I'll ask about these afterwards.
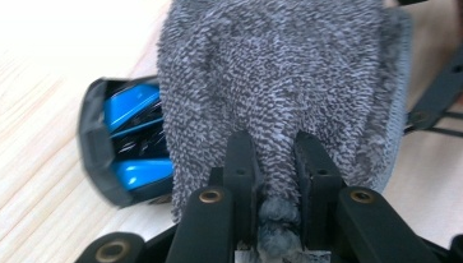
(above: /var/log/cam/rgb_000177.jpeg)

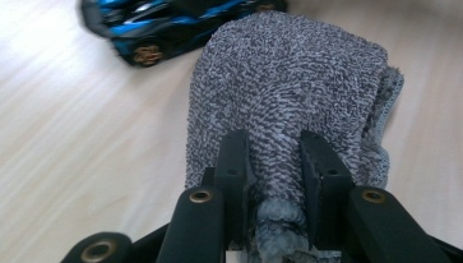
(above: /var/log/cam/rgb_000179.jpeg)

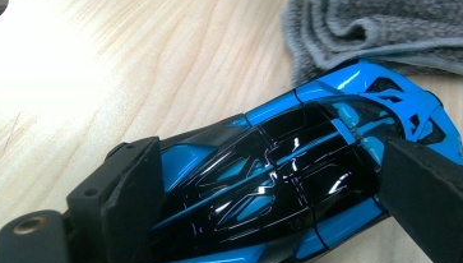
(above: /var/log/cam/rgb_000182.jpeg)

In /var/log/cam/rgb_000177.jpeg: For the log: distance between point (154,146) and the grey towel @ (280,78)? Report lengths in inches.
Point (154,146) and the grey towel @ (280,78) are 2.6 inches apart.
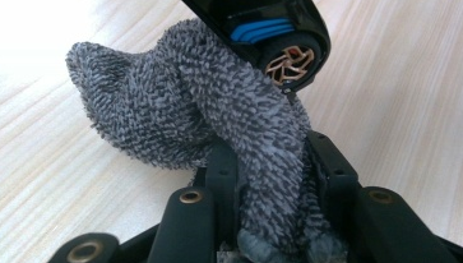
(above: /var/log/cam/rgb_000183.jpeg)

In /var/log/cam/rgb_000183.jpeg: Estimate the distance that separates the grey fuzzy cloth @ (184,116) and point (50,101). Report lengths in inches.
Measured in 3D, the distance from the grey fuzzy cloth @ (184,116) to point (50,101) is 5.2 inches.
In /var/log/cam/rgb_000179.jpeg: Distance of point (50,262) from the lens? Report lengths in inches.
The camera sees point (50,262) at a depth of 5.9 inches.
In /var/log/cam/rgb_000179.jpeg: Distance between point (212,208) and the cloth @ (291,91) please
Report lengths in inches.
The actual distance between point (212,208) and the cloth @ (291,91) is close to 1.9 inches.
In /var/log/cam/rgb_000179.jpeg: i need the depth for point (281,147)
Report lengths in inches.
Seen from the camera, point (281,147) lies at a depth of 3.2 inches.
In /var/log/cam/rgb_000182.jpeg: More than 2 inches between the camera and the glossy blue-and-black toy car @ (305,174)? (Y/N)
Y
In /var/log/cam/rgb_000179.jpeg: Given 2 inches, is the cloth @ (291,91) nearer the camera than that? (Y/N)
N
